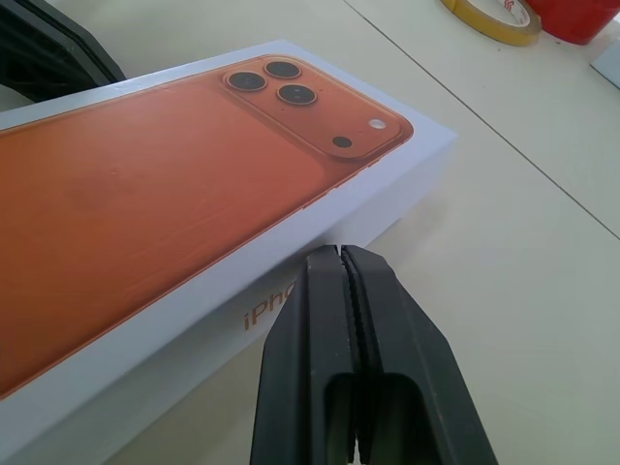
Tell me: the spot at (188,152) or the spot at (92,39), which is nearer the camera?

spot at (188,152)

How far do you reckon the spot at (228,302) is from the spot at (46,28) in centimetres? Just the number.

12.1

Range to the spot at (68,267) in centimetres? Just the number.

8.2

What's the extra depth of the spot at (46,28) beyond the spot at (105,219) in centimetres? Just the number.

3.8

